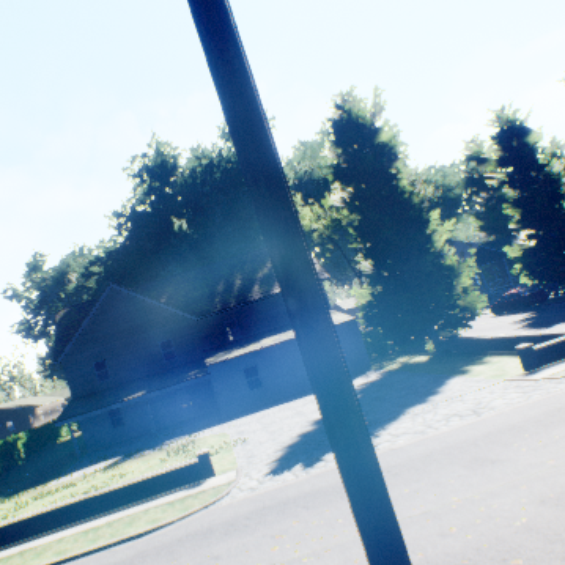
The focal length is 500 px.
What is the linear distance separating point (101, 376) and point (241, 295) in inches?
474

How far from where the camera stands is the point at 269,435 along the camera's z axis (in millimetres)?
21139

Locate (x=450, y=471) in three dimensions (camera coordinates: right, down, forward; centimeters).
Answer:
(364, 419, 1122)

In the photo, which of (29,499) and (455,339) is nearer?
(29,499)

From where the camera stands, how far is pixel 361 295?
3106 cm

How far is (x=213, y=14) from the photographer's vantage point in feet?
9.26

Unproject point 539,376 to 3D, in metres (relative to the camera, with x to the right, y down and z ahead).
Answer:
(8.30, 3.18, 17.27)

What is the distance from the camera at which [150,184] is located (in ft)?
180

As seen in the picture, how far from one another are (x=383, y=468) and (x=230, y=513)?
403 centimetres

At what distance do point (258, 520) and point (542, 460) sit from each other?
20.1ft

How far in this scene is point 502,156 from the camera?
4423 cm

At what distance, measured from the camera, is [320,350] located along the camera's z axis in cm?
265

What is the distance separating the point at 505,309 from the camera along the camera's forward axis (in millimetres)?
42057

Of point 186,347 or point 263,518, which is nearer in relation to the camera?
point 263,518

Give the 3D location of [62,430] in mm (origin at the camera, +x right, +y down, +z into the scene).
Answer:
(-24392, 16374, 52239)

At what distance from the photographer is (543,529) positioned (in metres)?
7.81

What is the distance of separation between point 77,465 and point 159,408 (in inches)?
294

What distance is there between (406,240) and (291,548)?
21314 millimetres

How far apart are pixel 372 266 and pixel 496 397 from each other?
13.8 m

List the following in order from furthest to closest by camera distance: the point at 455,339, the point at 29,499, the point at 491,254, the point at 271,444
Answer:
the point at 491,254
the point at 455,339
the point at 29,499
the point at 271,444

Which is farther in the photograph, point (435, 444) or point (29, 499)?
point (29, 499)

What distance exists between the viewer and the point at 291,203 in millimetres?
2781

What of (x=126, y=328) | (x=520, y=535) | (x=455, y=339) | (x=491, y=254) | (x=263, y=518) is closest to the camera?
(x=520, y=535)
